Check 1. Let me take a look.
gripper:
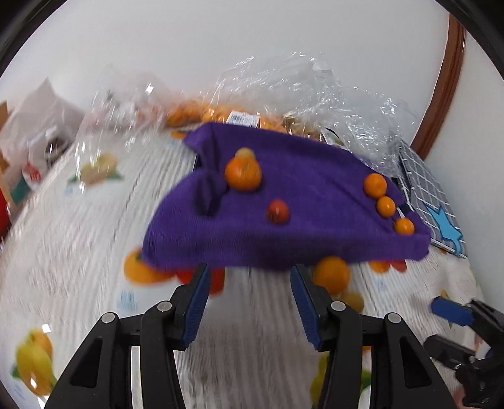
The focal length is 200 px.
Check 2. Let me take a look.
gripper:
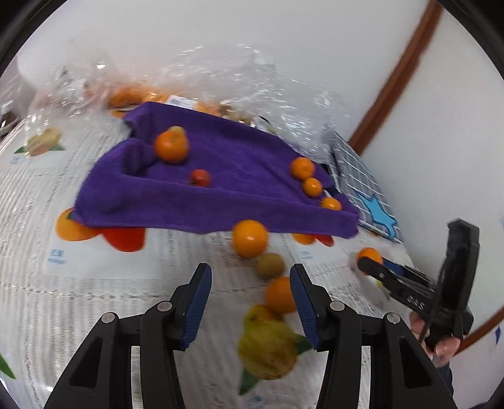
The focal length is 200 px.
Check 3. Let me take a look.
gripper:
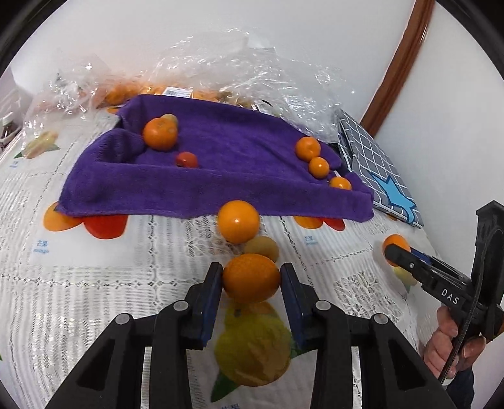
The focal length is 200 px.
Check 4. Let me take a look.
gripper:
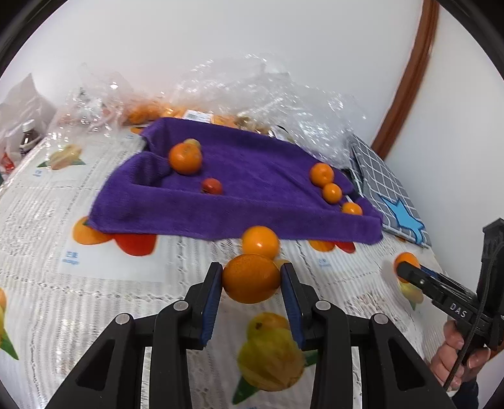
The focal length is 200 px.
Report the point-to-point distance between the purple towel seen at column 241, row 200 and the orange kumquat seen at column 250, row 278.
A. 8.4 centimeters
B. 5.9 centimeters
A. 8.4 centimeters
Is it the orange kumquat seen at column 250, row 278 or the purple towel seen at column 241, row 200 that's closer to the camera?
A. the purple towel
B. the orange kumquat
B. the orange kumquat
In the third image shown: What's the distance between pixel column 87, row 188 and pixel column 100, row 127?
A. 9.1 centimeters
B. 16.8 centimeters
B. 16.8 centimeters
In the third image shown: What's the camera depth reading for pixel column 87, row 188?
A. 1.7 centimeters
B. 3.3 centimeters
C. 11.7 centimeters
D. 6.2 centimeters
C. 11.7 centimeters
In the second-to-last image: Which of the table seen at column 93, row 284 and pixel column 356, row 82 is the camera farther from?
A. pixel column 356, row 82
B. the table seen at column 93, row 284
A. pixel column 356, row 82
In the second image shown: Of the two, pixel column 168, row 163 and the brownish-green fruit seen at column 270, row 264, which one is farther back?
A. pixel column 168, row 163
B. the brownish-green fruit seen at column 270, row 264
A. pixel column 168, row 163
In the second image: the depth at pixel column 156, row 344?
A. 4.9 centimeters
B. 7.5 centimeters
A. 4.9 centimeters
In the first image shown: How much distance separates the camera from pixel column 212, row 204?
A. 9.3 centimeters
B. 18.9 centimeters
B. 18.9 centimeters
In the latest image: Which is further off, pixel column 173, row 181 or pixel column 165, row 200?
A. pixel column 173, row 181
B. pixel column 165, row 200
A. pixel column 173, row 181
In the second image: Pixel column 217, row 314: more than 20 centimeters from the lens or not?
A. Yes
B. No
B. No
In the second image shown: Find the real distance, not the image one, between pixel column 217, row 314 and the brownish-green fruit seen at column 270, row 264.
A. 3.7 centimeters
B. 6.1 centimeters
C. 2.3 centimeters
B. 6.1 centimeters
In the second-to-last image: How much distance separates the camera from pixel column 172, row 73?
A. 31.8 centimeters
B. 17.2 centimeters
A. 31.8 centimeters
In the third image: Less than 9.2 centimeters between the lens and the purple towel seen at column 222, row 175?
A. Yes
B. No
B. No
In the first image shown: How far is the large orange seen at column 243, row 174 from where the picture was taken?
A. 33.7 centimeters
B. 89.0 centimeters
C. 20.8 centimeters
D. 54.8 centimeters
C. 20.8 centimeters
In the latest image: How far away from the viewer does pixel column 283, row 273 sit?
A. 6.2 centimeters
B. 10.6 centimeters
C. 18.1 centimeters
B. 10.6 centimeters
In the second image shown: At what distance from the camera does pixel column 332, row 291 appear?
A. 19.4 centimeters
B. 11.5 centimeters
A. 19.4 centimeters
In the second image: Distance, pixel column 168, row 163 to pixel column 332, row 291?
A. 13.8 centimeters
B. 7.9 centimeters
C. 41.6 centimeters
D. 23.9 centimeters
D. 23.9 centimeters
